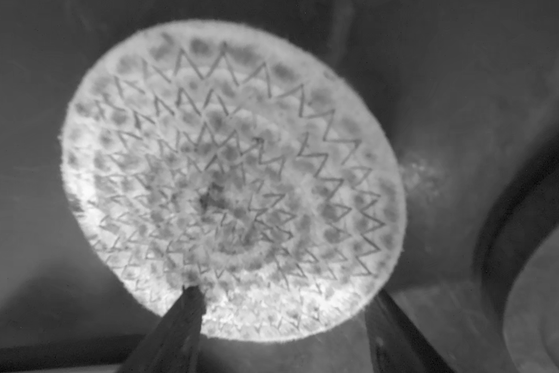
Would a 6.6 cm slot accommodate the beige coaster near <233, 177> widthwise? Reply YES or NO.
NO
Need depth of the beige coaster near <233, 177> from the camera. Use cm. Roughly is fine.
Approximately 7 cm
